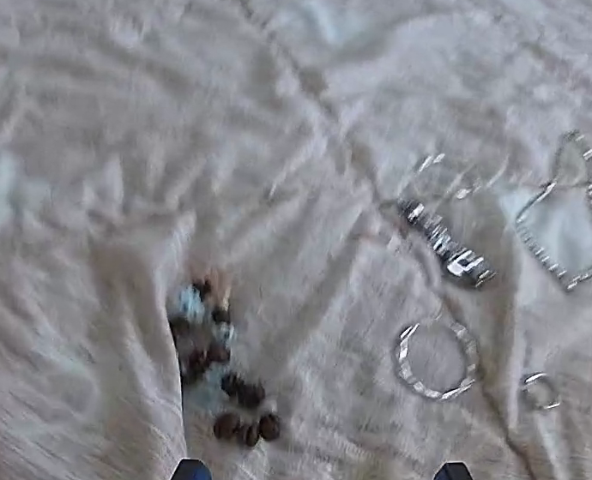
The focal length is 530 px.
Of the surface at x=364, y=57 and the surface at x=343, y=217, nearest the camera position is the surface at x=343, y=217.
In terms of distance to the camera, between the surface at x=528, y=478 and the surface at x=49, y=130 the larger belongs to the surface at x=49, y=130.
The distance between the lens and the surface at x=157, y=409 is 8 inches.
Straight-line distance, the surface at x=49, y=130 to the surface at x=157, y=409: 7 inches.
The distance separating the surface at x=364, y=57 and the surface at x=343, y=217 is roughly 7 inches.
The z-distance from the camera to the surface at x=159, y=223 is 10 inches.
